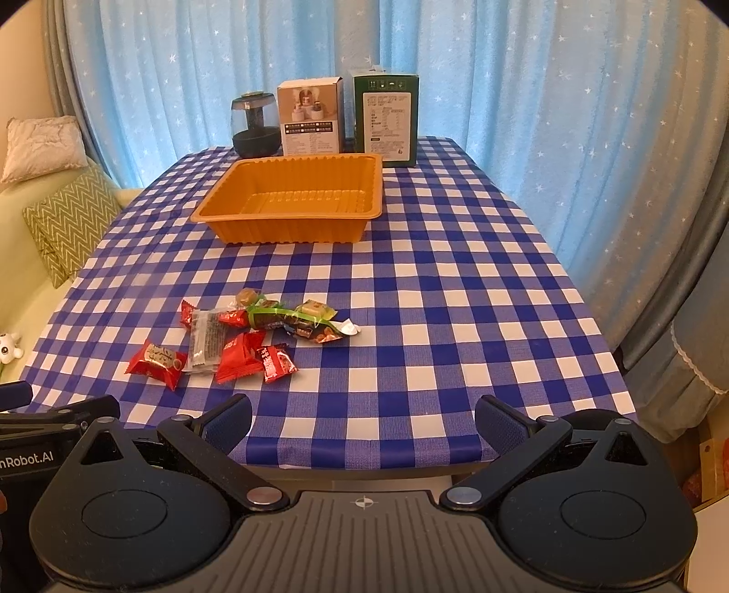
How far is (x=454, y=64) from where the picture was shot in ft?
2.312

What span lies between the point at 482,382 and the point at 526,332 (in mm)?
92

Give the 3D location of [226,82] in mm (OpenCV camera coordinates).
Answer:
(-461, -787, 880)

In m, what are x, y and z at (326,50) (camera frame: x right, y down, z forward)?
(-0.115, -0.822, 0.813)

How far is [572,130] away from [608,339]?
2.900 ft

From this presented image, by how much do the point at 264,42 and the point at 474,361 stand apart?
105.7 centimetres

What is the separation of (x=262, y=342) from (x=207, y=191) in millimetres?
452

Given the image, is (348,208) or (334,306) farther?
(348,208)

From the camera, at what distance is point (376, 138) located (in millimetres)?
629

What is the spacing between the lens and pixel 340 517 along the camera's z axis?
5.2cm

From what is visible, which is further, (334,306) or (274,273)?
(274,273)

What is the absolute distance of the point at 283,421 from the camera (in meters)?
0.293

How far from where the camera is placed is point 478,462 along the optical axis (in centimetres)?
25.4

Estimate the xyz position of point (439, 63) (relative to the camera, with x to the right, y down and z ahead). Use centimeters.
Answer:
(20.4, -68.0, 71.4)

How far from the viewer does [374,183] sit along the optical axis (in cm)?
48.1

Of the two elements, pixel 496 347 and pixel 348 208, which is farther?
pixel 348 208

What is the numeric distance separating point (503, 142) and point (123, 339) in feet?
3.414

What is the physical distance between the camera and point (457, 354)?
1.128 ft

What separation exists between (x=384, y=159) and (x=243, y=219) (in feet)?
1.217

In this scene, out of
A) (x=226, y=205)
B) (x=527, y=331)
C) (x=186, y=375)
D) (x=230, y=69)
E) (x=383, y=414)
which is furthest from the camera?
(x=230, y=69)

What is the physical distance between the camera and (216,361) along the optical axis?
1.057 ft

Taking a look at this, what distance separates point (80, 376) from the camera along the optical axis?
0.317m

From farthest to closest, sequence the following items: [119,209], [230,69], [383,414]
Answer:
[119,209]
[230,69]
[383,414]
